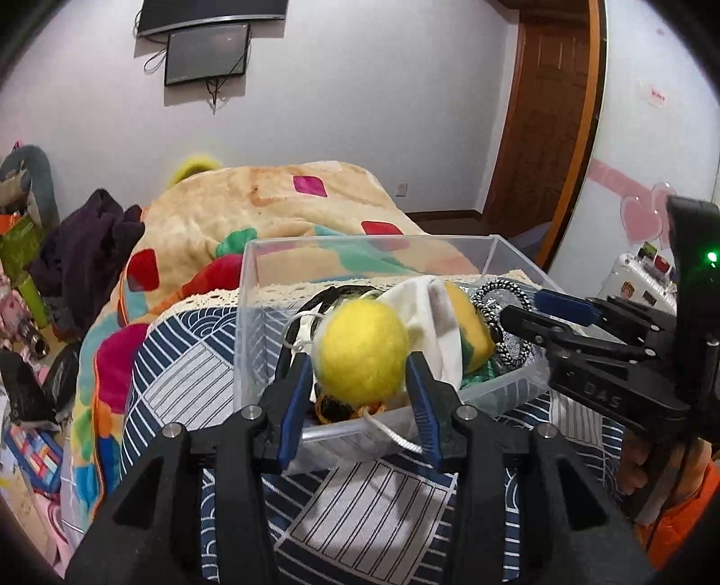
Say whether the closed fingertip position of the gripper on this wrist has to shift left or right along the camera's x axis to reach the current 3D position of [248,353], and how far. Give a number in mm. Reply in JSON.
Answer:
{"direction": "left", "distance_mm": 57}

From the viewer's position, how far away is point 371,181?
31.80 inches

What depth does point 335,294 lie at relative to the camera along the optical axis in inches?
9.08

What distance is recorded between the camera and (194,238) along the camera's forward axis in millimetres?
490

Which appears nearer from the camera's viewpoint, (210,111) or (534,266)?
(534,266)

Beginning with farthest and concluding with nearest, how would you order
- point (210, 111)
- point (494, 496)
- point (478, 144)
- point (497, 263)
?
point (478, 144) > point (210, 111) > point (497, 263) > point (494, 496)

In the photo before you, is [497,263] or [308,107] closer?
[497,263]

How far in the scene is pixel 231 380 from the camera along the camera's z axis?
0.183 metres

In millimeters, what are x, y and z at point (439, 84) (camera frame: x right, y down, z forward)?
(520, -1364, 1399)

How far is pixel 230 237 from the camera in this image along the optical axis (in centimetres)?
50.6

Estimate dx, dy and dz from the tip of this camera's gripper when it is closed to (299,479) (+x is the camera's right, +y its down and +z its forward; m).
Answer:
(-0.037, 0.079, 0.005)

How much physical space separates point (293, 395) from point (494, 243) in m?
0.270

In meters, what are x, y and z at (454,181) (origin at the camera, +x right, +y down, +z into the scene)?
(0.742, -0.868, 1.988)

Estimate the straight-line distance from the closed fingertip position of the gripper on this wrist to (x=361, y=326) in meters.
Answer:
0.025

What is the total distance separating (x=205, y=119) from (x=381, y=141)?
40.72 inches

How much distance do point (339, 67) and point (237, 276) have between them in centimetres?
138.4

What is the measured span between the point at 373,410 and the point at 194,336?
0.599ft

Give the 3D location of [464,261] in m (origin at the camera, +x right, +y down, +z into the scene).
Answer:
(0.111, -0.032, 0.284)

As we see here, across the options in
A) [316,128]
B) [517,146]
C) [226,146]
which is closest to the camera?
[226,146]

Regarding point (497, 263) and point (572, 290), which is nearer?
point (497, 263)

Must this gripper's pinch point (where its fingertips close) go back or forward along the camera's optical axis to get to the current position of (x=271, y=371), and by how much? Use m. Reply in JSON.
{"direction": "forward", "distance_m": 0.067}

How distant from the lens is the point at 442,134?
65.58 inches

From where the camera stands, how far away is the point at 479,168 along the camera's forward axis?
2012 millimetres

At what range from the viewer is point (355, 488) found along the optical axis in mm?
137

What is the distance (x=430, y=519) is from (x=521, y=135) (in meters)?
2.305

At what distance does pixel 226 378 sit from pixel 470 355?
0.176 metres

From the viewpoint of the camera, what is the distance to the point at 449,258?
10.83 inches
